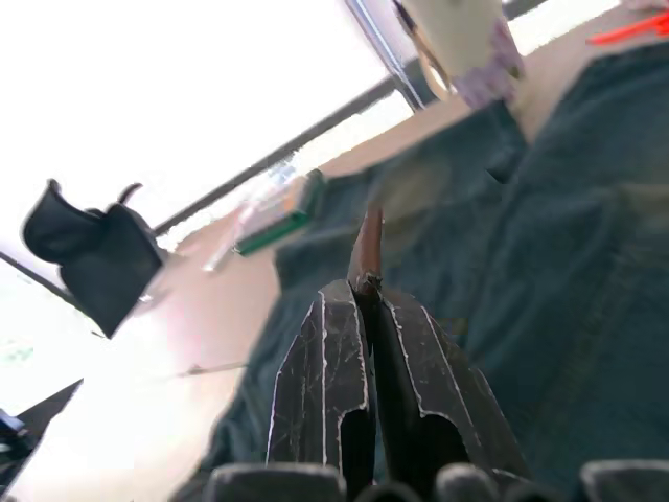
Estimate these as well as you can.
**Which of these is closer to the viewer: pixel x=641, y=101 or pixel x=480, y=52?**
Pixel x=641, y=101.

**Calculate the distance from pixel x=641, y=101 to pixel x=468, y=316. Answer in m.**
~0.218m.

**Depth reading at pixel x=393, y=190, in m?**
~0.450m.

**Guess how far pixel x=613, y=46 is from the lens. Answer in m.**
~0.381m.

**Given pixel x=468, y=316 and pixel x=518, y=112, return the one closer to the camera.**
Pixel x=468, y=316.

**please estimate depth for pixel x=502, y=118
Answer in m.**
~0.394m.

